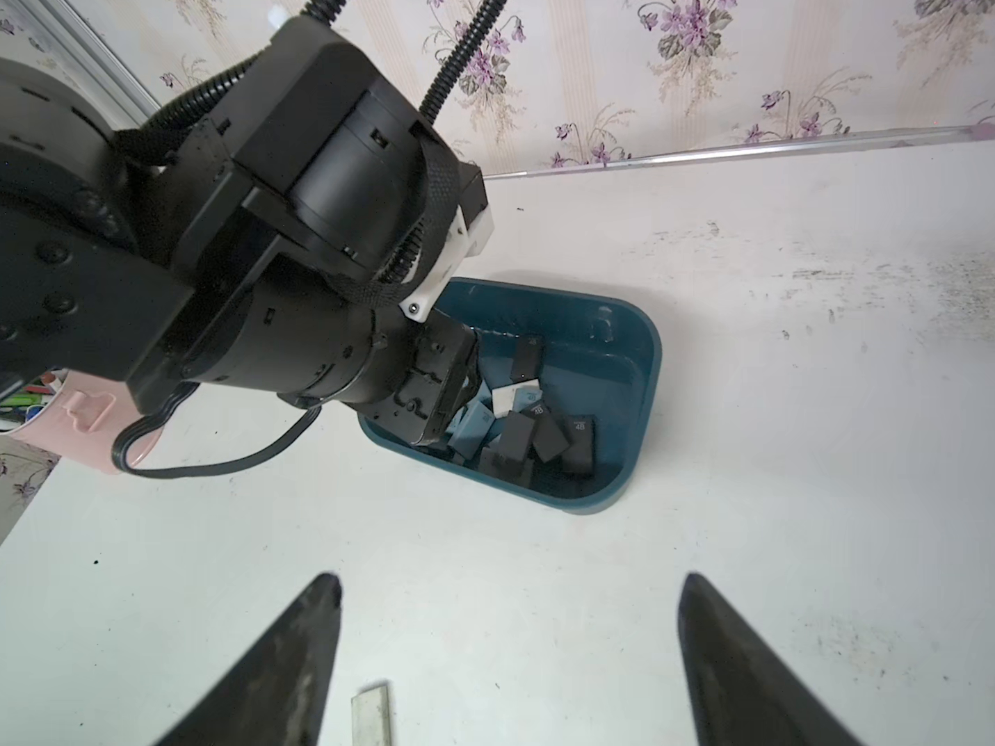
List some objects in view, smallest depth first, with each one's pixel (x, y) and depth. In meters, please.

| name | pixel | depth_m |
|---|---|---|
| black block | [514, 441] | 0.378 |
| black block | [578, 458] | 0.379 |
| black block | [548, 441] | 0.381 |
| black block | [491, 464] | 0.382 |
| teal plastic bin | [602, 355] | 0.432 |
| black block | [526, 366] | 0.441 |
| pink plastic container | [81, 424] | 0.489 |

